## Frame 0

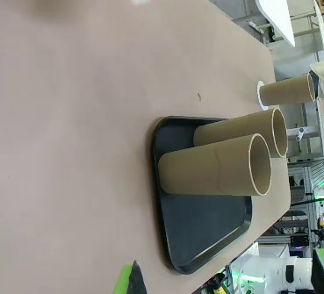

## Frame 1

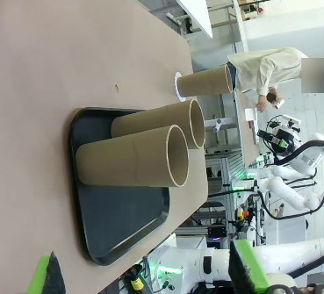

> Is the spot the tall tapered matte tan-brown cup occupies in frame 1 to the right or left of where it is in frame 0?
left
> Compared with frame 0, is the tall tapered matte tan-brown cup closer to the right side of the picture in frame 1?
no
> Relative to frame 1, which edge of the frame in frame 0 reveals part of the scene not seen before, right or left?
left
